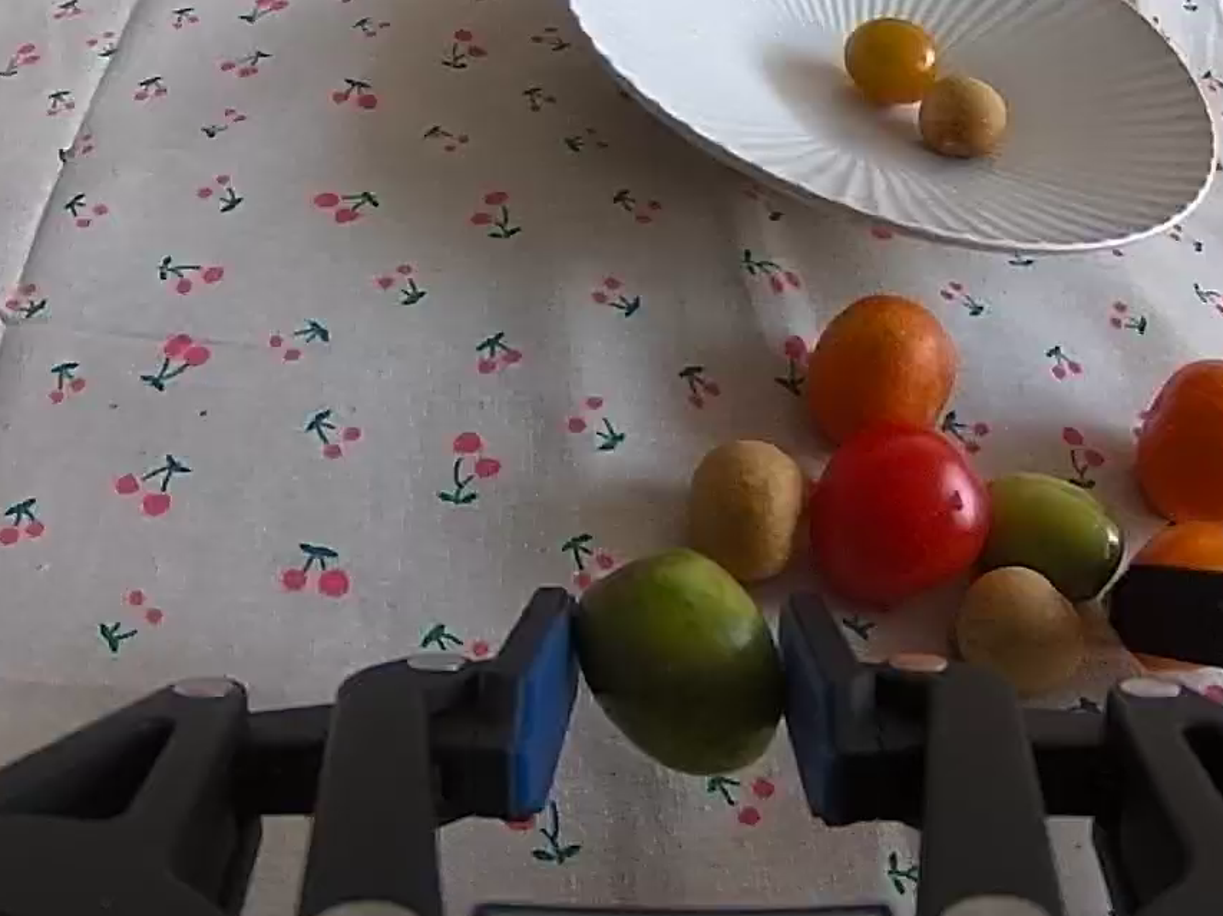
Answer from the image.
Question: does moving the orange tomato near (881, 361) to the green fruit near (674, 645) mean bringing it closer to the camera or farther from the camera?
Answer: closer

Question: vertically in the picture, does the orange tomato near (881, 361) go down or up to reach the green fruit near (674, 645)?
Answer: down

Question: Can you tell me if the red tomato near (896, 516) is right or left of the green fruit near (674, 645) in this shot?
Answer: right

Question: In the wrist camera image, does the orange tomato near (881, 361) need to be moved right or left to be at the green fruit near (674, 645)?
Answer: left

